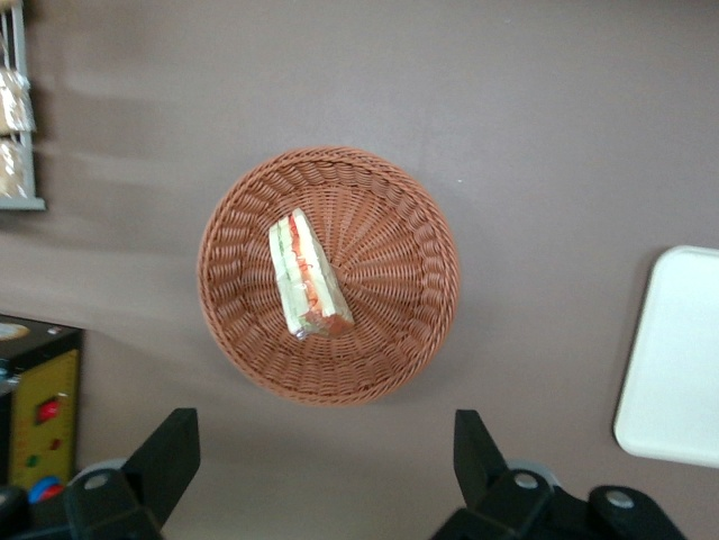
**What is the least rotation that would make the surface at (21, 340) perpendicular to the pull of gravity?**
89 deg

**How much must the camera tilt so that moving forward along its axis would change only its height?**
8 deg

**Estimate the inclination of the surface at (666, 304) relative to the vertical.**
90 deg

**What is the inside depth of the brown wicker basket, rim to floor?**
4 cm

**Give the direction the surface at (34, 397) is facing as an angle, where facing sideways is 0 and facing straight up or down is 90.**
1 deg

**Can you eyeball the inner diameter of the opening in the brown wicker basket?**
27 cm

